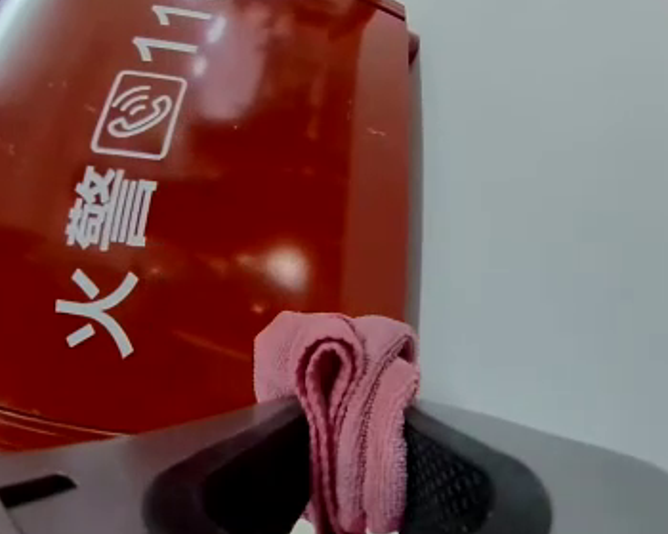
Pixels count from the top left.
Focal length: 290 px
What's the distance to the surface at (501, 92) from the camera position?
13.1 centimetres

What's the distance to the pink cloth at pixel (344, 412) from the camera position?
8.5 centimetres

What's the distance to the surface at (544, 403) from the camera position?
9.5 centimetres

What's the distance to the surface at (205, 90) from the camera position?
12.2 centimetres

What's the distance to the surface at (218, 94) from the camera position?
12.4 centimetres

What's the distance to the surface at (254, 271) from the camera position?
12.3 centimetres

